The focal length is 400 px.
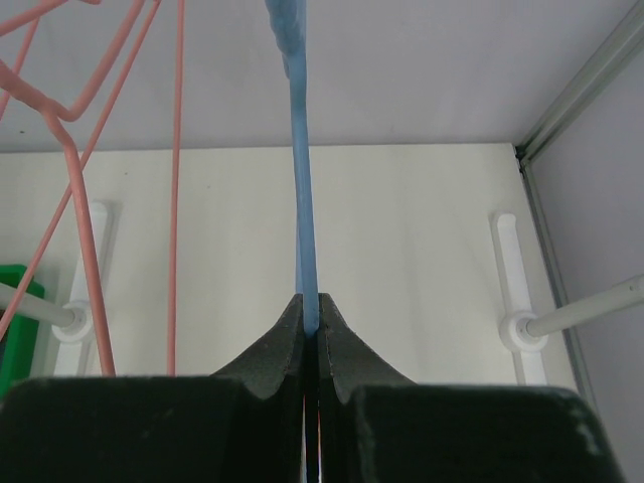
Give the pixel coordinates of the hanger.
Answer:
(302,201)

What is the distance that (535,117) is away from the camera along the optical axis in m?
0.65

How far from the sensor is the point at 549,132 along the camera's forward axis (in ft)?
2.11

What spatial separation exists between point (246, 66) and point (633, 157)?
0.52 m

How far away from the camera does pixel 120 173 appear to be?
642mm

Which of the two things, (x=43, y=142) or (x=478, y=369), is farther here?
(x=43, y=142)

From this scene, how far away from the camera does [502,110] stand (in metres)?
0.62

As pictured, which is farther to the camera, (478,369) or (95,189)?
(95,189)

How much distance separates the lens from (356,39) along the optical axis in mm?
493

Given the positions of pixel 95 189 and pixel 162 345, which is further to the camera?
pixel 95 189

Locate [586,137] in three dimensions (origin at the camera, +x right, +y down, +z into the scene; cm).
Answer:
(39.3, -16.0, 57.9)

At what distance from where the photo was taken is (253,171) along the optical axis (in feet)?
2.14

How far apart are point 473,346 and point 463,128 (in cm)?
35.7

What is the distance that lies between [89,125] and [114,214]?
14.5 cm

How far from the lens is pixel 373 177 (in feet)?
2.15

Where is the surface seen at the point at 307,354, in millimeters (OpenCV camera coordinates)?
(-3, 24, 86)

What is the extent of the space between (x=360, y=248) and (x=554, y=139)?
1.228 ft

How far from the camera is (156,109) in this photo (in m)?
0.58
